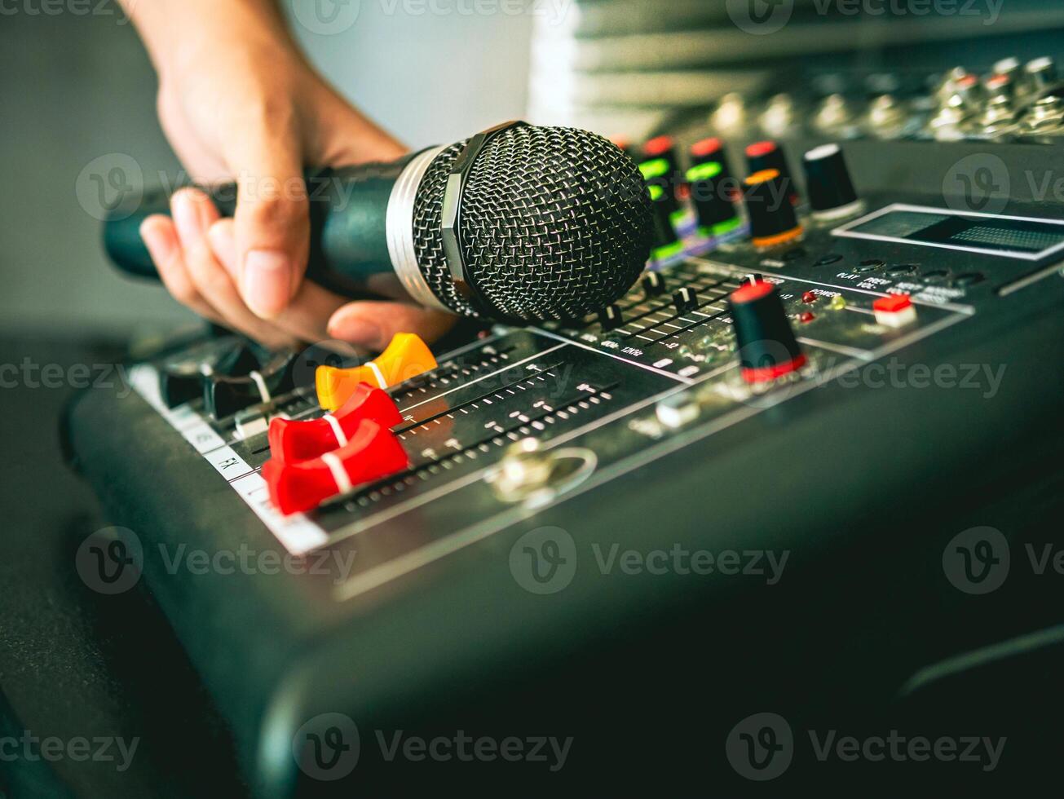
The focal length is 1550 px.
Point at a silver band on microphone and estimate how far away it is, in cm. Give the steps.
Position in the image: (405, 230)
Endpoints: (408, 164), (414, 300)
Size in pixels = √((414 − 408)² + (300 − 164)²) = 136 px
Physical size ≈ 3.8 cm
Depth = focal length × physical size ÷ size in pixels = 1550 × 3.8 ÷ 136 = 43.3 cm
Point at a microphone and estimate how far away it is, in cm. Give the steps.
Position in the image: (465, 223)
Endpoints: (103, 236), (648, 219)
Size in pixels = √((648 − 103)² + (236 − 219)²) = 545 px
Physical size ≈ 14.1 cm
Depth = focal length × physical size ÷ size in pixels = 1550 × 14.1 ÷ 545 = 40.1 cm
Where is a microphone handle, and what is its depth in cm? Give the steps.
Position in the image: (331, 227)
Endpoints: (103, 232), (384, 226)
Size in pixels = √((384 − 103)² + (232 − 226)²) = 281 px
Physical size ≈ 8.4 cm
Depth = focal length × physical size ÷ size in pixels = 1550 × 8.4 ÷ 281 = 46.3 cm
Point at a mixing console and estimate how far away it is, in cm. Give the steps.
Position in the image: (554, 399)
Endpoints: (229, 482), (969, 310)
Size in pixels = √((969 − 229)² + (482 − 310)²) = 760 px
Physical size ≈ 18.8 cm
Depth = focal length × physical size ÷ size in pixels = 1550 × 18.8 ÷ 760 = 38.3 cm
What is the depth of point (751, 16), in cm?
60.2
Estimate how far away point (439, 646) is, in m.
0.315
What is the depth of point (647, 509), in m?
0.330
